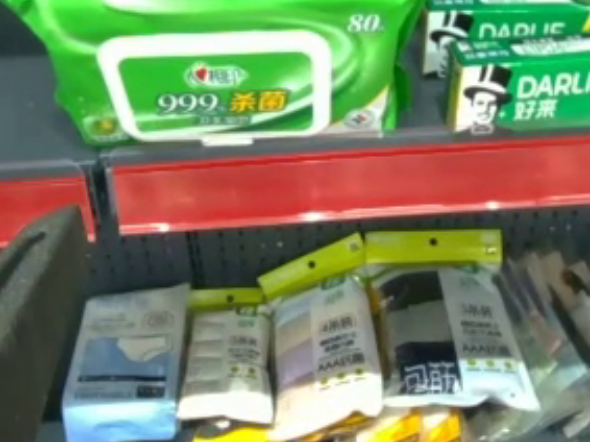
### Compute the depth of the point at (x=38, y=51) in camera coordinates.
0.512 m

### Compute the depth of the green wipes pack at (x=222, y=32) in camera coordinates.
0.336 m

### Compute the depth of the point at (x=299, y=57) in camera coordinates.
0.343 m

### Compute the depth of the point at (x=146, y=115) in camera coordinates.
0.373 m

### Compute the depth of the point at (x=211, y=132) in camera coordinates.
0.386 m

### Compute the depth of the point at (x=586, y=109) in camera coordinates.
0.403 m

